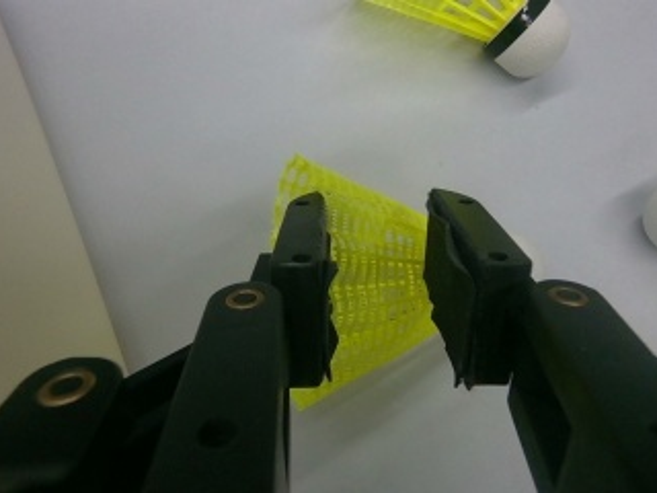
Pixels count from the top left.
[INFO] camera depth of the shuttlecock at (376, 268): 110 mm.
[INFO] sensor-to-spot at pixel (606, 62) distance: 174 mm.
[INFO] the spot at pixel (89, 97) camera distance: 177 mm.
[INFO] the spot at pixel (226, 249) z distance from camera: 156 mm.
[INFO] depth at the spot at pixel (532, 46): 153 mm.
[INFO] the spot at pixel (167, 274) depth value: 154 mm.
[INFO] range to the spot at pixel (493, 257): 82 mm.
